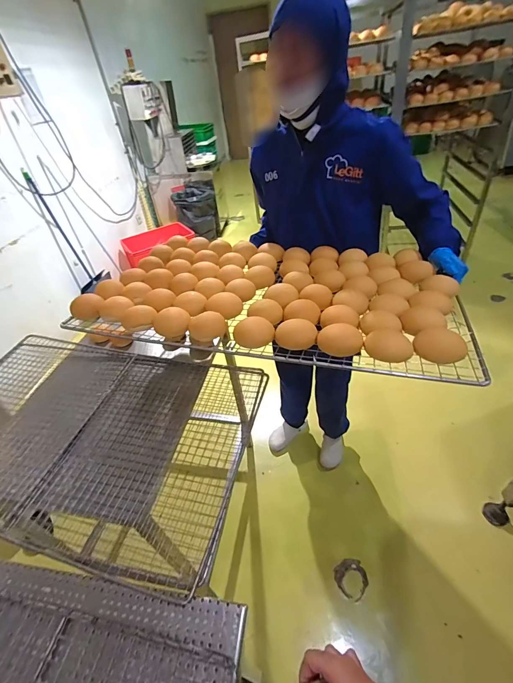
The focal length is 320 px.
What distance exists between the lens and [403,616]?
113.2 cm

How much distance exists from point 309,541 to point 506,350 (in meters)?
1.69

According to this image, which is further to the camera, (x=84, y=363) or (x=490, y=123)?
(x=490, y=123)

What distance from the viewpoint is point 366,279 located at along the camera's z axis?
79.0 centimetres

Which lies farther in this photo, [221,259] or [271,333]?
[221,259]

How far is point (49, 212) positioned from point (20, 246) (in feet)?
1.13

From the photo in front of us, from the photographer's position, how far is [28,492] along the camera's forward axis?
728 millimetres

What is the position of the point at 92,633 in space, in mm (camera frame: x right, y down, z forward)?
(-268, 478, 525)

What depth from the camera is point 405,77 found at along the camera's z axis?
5.813ft

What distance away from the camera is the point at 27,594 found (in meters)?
0.58

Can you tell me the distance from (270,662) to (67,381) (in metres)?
1.12

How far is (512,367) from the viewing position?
1.91 m

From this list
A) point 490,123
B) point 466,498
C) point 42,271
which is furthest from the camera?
point 42,271

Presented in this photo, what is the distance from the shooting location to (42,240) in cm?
221.1

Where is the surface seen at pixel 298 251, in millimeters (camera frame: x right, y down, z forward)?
(125, -264, 945)

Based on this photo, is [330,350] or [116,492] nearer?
[330,350]

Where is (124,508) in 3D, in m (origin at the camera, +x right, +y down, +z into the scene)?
(-0.281, 0.354, 0.682)

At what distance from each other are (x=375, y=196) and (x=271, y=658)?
149.1 centimetres

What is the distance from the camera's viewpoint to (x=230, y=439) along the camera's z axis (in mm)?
776

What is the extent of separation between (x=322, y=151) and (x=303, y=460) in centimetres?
133.9

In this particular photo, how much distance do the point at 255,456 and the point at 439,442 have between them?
0.92 metres

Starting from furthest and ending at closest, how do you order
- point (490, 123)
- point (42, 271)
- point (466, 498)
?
point (42, 271) → point (490, 123) → point (466, 498)

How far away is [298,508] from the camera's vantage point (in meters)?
1.46
